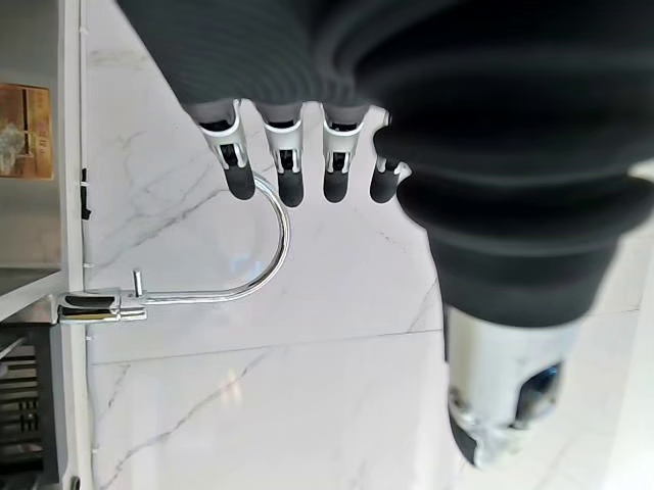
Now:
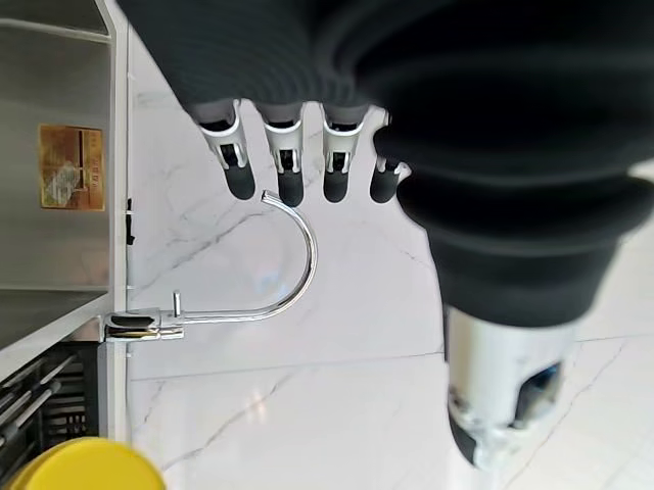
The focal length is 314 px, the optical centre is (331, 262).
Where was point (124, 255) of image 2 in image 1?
[79, 231]
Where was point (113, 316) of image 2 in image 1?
[69, 296]
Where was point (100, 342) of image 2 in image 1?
[53, 323]
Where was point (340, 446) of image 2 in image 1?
[314, 425]
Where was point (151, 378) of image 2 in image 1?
[114, 361]
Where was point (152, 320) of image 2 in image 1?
[113, 300]
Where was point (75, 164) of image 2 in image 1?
[18, 127]
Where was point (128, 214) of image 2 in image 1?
[83, 186]
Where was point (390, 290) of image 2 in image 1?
[366, 271]
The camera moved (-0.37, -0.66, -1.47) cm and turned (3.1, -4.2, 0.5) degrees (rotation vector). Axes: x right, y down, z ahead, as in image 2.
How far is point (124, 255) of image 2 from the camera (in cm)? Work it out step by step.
Same point in image 1: (79, 231)
Lens distortion: small
Corrected for the turn = (79, 231) rotated by (-3.1, 4.2, -0.5) degrees = (115, 251)
Disparity in x = 115 - 124 = -9 px, too small to triangulate
Depth ≈ 52.7 cm
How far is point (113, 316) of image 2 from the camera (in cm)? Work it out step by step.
Same point in image 1: (69, 296)
Lens distortion: small
Corrected for the turn = (69, 296) rotated by (-3.1, 4.2, -0.5) degrees = (105, 313)
Disparity in x = 105 - 113 = -8 px, too small to triangulate
Depth ≈ 43.5 cm
